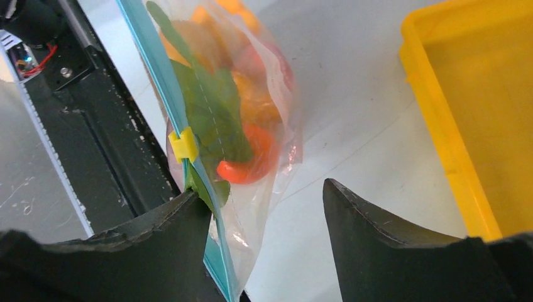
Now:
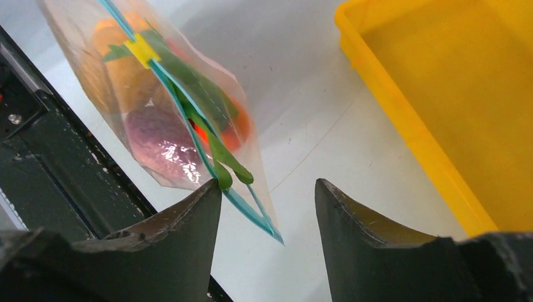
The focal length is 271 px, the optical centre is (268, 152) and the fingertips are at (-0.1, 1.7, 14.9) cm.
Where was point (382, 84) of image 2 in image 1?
[434, 105]
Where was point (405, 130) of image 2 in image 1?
[447, 160]
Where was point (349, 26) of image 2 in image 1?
[414, 36]
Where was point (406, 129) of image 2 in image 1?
[448, 159]
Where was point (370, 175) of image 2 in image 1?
[400, 196]
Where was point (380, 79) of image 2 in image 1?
[433, 99]
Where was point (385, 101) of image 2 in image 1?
[434, 125]
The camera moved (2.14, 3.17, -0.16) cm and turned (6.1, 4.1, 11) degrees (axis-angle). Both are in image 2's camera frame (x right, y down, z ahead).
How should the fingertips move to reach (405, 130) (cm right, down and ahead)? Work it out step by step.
Same point in image 1: (447, 160)
Lens distortion: small
Without the rotation = (447, 160) rotated by (-6.1, -4.1, -11) degrees = (422, 157)
Parallax in y = 157 - 130 = 27 px
Pixels from centre = 157 - 152 = 5 px
Depth = (focal length * move down - pixels from centre * move ahead) / parallax = (271 * 3.17 - 5 * (-0.16)) / 27 = (859.07 - (-0.8)) / 27 = 859.87 / 27 = 31.8 cm
Right of the camera = (x - centre x) * depth / focal length = (405 - 268) * 31.8 / 271 = 16.1 cm
Down from the camera = (y - centre y) * depth / focal length = (130 - 152) * 31.8 / 271 = -2.6 cm
From the fingertips = (right, down, depth) - fingertips = (16.1, -2.6, 31.8) - (-0.1, 1.7, 14.9) = (16.2, -4.3, 16.9) cm
Between the fingers? no
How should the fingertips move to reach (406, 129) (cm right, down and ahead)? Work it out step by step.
Same point in image 1: (448, 159)
Lens distortion: small
Without the rotation = (448, 159) rotated by (-6.1, -4.1, -11) degrees = (422, 156)
Parallax in y = 156 - 129 = 27 px
Pixels from centre = 156 - 152 = 4 px
Depth = (focal length * move down - pixels from centre * move ahead) / parallax = (271 * 3.17 - 4 * (-0.16)) / 27 = (859.07 - (-0.64)) / 27 = 859.71 / 27 = 31.8 cm
Right of the camera = (x - centre x) * depth / focal length = (406 - 268) * 31.8 / 271 = 16.2 cm
Down from the camera = (y - centre y) * depth / focal length = (129 - 152) * 31.8 / 271 = -2.7 cm
From the fingertips = (right, down, depth) - fingertips = (16.2, -2.7, 31.8) - (-0.1, 1.7, 14.9) = (16.3, -4.4, 16.9) cm
Between the fingers? no
